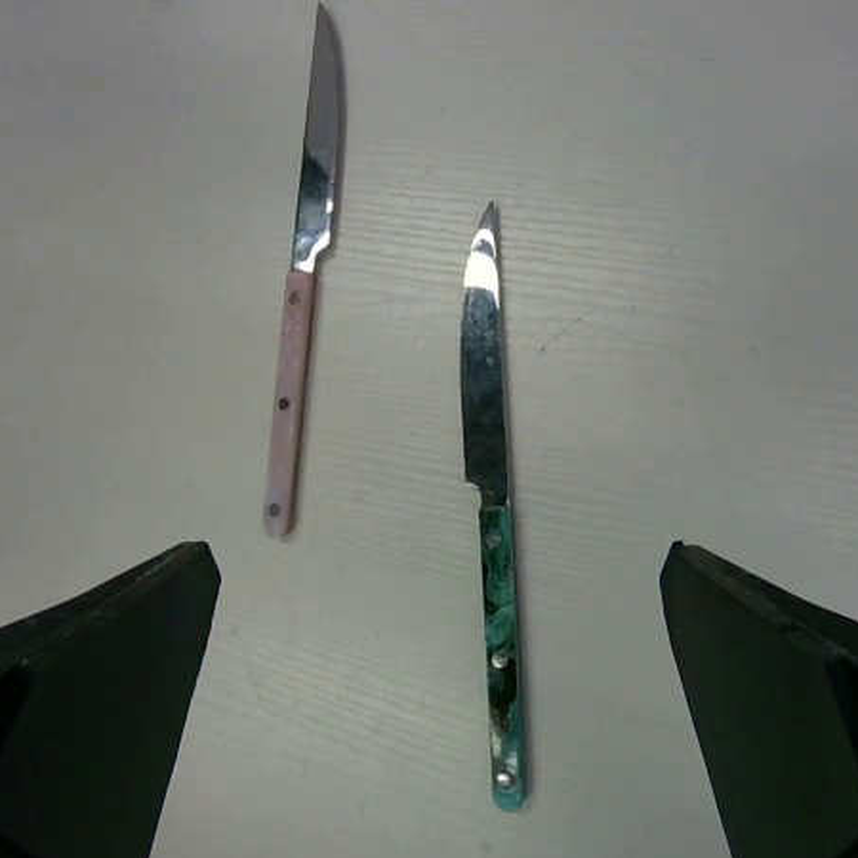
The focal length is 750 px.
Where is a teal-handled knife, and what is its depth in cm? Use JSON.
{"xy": [494, 630], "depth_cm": 28.5}
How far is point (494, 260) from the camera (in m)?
0.297
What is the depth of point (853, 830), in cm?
7.9
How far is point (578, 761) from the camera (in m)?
0.279
